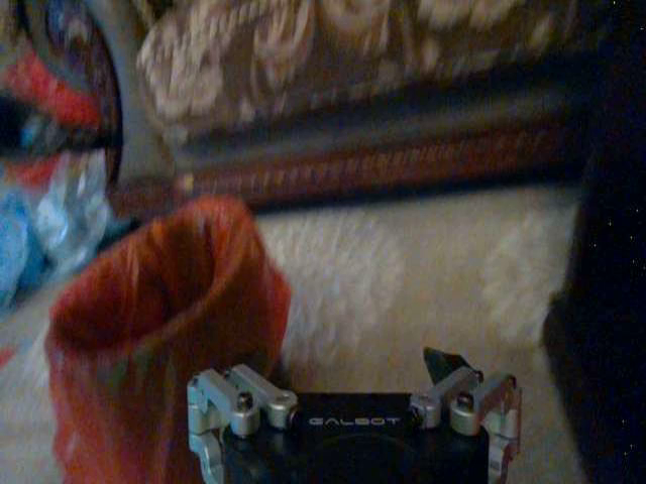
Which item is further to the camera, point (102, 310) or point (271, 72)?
point (271, 72)

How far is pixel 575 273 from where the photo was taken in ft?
1.410

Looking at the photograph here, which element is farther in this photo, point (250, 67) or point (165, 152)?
point (165, 152)

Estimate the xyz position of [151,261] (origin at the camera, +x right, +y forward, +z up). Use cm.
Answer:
(-24.2, 45.6, -1.5)

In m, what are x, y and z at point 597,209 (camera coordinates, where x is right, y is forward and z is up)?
(0.315, 0.379, 0.033)

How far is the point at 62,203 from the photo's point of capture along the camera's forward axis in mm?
996

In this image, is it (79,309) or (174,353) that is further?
(79,309)

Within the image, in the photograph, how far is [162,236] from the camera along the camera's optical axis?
0.462 m

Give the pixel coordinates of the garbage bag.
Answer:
(150, 324)

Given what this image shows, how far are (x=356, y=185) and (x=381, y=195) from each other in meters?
0.149

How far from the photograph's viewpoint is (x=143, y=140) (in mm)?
909

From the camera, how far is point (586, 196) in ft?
1.291

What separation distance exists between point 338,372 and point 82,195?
3.143 ft

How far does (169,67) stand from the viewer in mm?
736

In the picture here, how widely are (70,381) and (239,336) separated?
154mm

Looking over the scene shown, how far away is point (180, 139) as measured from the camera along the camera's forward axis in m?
0.810

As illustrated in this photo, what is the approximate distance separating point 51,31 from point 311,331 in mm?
870

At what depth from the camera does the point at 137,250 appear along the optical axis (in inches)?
17.75
